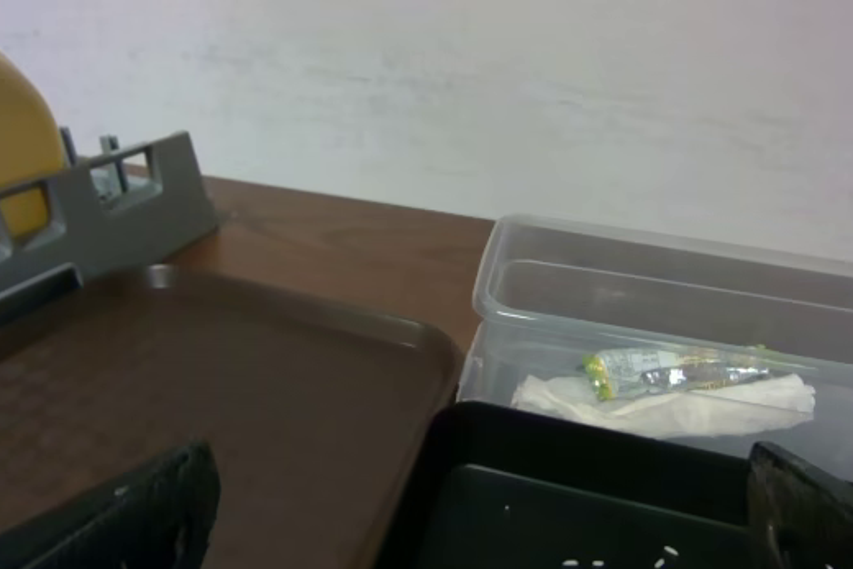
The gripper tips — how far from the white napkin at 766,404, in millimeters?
309

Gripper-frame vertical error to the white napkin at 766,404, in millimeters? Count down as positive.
133

